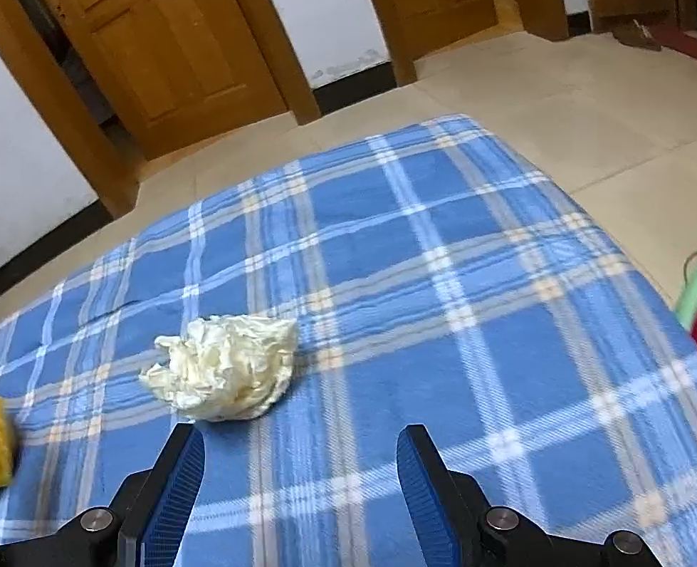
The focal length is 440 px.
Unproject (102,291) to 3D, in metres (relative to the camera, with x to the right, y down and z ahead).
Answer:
(-0.195, 0.004, 0.312)

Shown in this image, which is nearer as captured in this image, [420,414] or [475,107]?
[420,414]

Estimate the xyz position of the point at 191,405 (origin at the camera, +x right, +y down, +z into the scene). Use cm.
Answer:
(-6.7, 5.2, 17.5)

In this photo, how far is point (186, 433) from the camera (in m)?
0.099

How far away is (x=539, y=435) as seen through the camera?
0.156m

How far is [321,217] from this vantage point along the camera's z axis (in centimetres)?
28.4

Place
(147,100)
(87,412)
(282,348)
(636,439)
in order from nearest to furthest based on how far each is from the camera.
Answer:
1. (636,439)
2. (282,348)
3. (87,412)
4. (147,100)

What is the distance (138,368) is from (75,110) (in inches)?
69.35

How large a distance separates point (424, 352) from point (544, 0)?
2288 mm

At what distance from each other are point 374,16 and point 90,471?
1.784 m

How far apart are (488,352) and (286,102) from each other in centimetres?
188.8

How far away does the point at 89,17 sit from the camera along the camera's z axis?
1.449 metres

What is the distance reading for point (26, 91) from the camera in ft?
4.043

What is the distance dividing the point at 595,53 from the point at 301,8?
131.5 centimetres

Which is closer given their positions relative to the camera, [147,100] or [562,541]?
[562,541]

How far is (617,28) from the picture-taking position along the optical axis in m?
1.688

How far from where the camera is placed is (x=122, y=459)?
200mm

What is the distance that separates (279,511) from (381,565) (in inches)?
1.95

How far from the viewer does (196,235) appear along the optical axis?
0.317 metres

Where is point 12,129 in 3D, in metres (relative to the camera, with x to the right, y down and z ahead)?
(-1.301, -0.651, 1.292)

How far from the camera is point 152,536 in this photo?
67 millimetres

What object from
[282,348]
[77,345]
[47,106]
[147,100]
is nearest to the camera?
[282,348]

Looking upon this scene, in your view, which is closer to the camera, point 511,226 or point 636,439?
point 636,439
